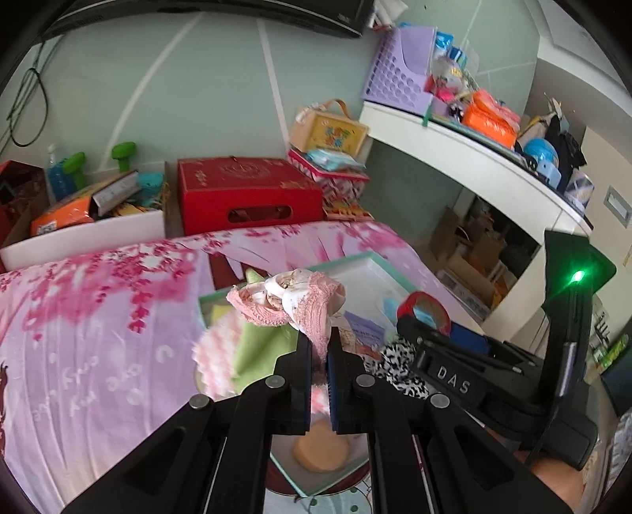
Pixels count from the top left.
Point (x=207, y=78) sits 43.9 centimetres from the camera.
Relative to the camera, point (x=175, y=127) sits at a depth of 48.8 centimetres.
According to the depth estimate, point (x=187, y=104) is 46.4 centimetres from the camera.
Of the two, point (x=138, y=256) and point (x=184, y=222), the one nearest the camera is point (x=138, y=256).
